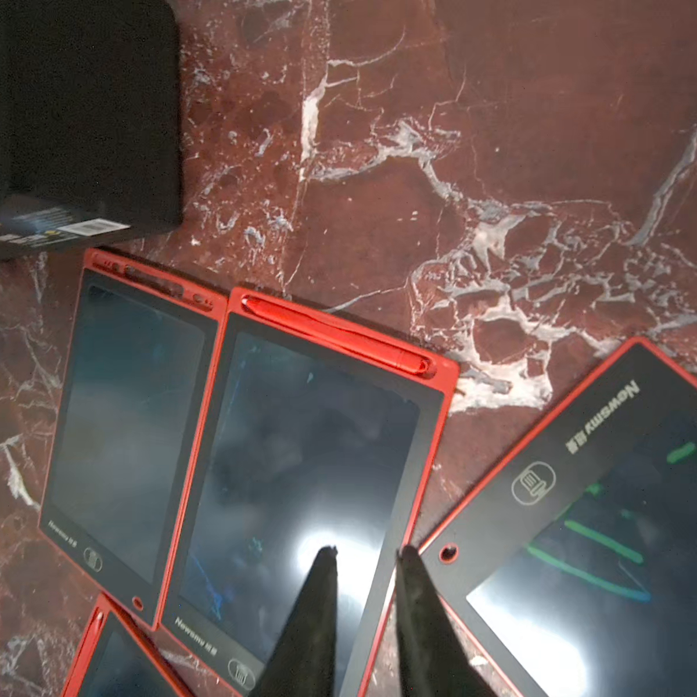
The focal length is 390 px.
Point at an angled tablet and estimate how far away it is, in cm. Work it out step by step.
Location: (147, 327)
Endpoints: (90, 575), (158, 270)
Size in the image = √((158 - 90)² + (575 - 270)²) = 312 px
True size ≈ 22.2 cm
Distance from the camera = focal length · true size / size in the image = 390 · 22.2 / 312 = 27.8 cm
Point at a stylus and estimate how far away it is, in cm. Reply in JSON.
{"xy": [367, 347], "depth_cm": 20.7}
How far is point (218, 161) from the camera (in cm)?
25.0
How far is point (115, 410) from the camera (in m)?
0.285
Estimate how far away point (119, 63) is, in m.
0.218
